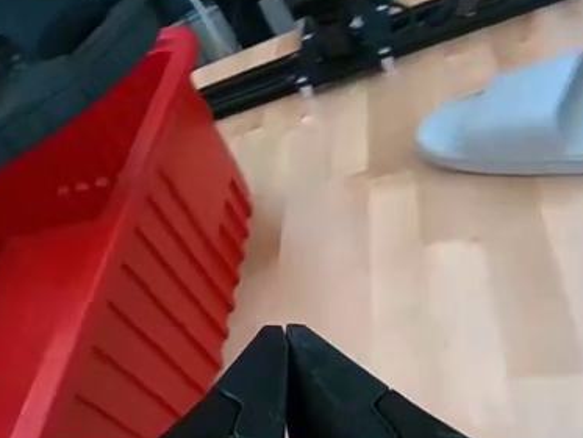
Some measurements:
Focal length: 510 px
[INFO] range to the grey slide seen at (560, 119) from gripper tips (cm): 41
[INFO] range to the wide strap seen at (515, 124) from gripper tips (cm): 40
